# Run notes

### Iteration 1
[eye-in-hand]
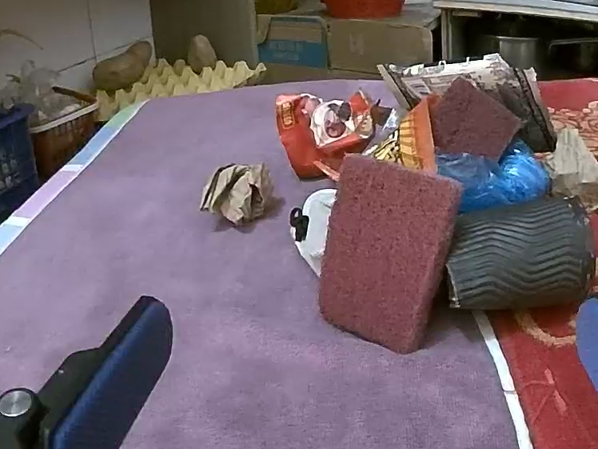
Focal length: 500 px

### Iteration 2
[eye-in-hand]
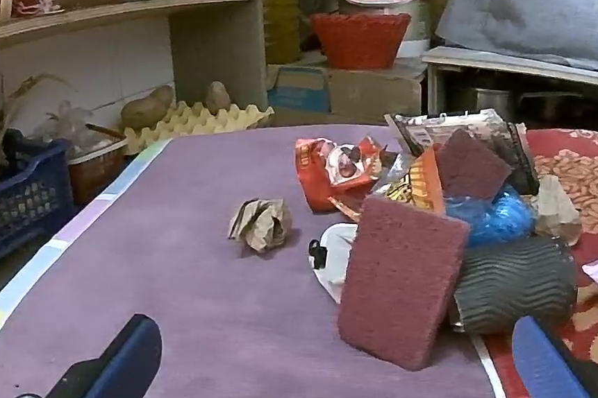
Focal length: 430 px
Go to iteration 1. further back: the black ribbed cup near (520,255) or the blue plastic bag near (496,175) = The blue plastic bag
